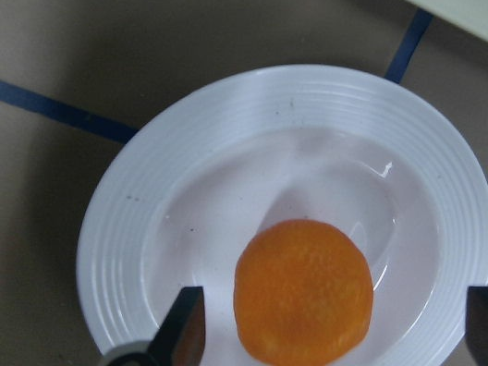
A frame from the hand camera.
Q: With depth held fixed, what translation aligns the gripper with the white round plate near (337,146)?
A: 7 mm to the right, 50 mm up
Q: need to line the fingers up with the orange, which way, left or right?
A: left
